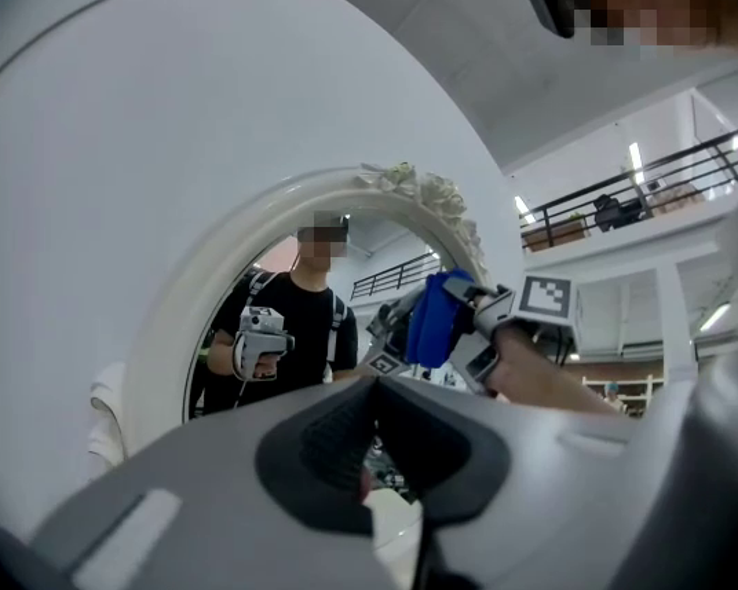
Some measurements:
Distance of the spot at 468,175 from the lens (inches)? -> Around 19.1 in
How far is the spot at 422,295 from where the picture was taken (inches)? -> Around 13.3 in
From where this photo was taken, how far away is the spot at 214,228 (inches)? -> Around 6.2 in
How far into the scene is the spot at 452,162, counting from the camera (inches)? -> Around 17.4 in
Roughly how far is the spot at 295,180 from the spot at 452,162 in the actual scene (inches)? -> Around 17.1 in
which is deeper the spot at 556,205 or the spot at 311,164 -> The spot at 556,205
